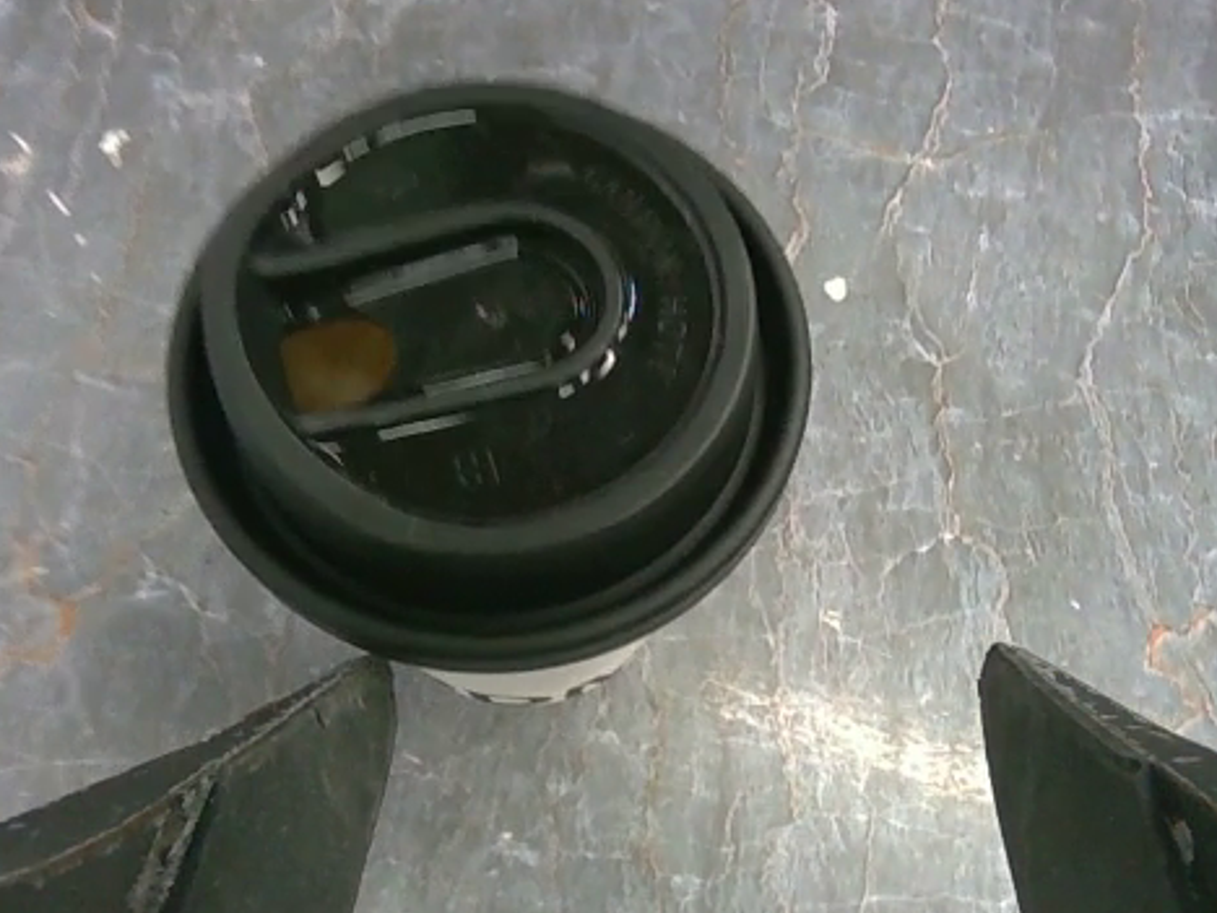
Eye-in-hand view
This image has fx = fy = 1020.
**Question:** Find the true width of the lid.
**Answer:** Roughly 0.067 m.

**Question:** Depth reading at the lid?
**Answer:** Roughly 0.135 m.

